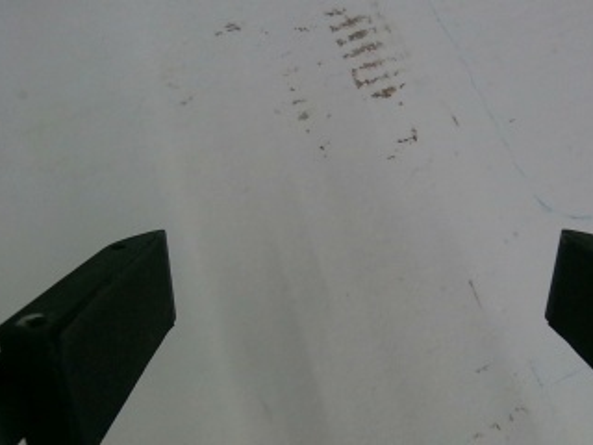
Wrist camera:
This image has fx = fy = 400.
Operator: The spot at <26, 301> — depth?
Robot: 0.20 m
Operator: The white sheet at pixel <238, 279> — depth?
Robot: 0.21 m
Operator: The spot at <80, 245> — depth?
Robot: 0.21 m
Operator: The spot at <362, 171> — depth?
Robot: 0.23 m
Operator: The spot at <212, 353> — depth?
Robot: 0.20 m
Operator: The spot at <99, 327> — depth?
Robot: 0.07 m
